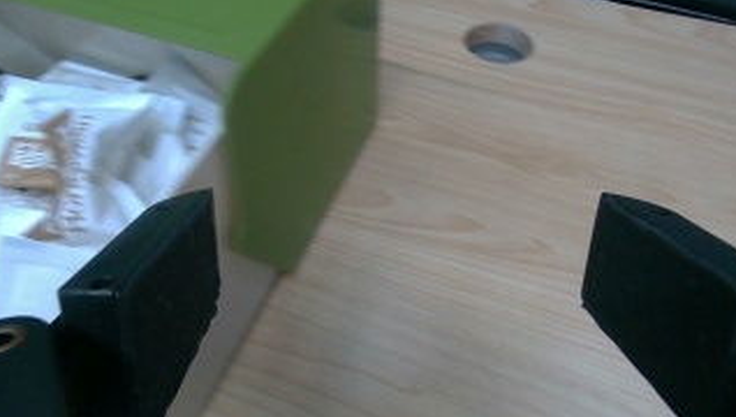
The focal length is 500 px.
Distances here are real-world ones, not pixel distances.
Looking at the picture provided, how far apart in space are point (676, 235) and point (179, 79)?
18.0 centimetres

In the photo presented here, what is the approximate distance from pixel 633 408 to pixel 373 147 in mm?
186

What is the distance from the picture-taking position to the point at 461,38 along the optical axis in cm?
37.3

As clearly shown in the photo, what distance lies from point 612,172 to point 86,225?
0.884 ft

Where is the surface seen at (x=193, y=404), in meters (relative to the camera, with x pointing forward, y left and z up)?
(0.204, 0.072, -0.080)

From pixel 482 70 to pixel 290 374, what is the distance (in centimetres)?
23.9

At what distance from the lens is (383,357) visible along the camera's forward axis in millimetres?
227

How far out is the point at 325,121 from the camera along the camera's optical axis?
0.229 metres

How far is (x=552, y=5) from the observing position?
0.397 meters

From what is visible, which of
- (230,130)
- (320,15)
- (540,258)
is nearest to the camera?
(230,130)

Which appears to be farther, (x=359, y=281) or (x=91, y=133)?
(x=359, y=281)

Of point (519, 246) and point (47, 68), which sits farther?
point (519, 246)

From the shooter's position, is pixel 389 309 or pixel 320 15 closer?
pixel 320 15

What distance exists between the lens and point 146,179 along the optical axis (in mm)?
167

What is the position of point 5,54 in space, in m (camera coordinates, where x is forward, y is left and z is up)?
(0.206, 0.154, 0.066)

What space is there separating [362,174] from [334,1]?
0.376 feet

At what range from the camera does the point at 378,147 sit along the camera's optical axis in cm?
30.6

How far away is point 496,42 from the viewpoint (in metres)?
0.391

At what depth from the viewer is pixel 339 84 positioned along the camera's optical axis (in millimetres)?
232

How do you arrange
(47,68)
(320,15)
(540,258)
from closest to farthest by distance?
(320,15), (47,68), (540,258)

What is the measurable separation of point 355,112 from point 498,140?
0.317 ft

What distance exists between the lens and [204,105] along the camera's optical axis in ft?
0.660

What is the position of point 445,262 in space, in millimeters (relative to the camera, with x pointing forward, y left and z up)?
(257, -39, -28)
